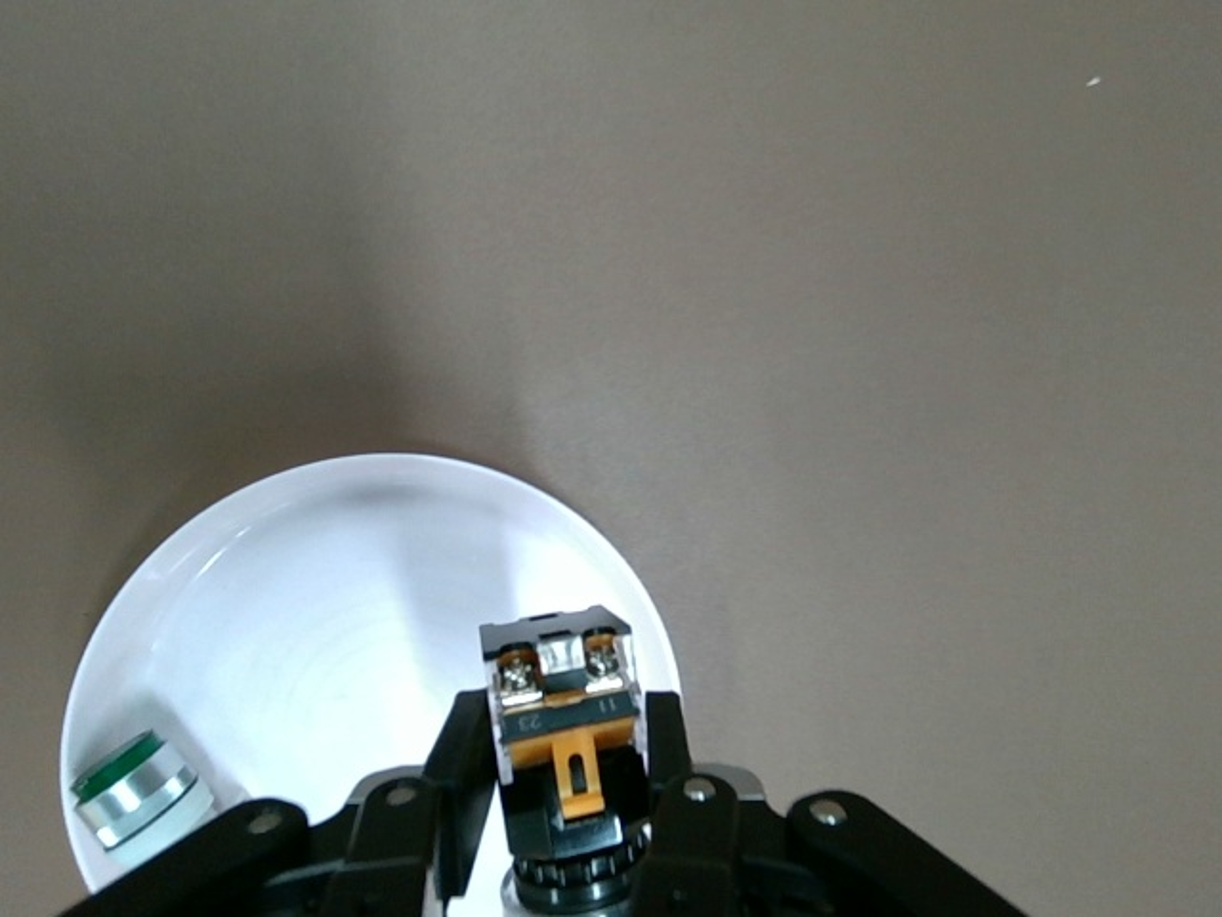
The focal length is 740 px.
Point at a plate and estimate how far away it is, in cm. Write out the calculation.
Pixel: (294, 639)
Endpoints: (64, 734), (599, 536)
Apparent span = √((599 − 64)² + (734 − 536)²) = 570 px
Actual span ≈ 15.9 cm
Distance from the camera = focal length × actual span ÷ apparent span = 740 × 15.9 ÷ 570 = 20.6 cm
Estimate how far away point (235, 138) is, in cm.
21.9
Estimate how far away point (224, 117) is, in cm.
21.8
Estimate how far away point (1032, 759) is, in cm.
29.1
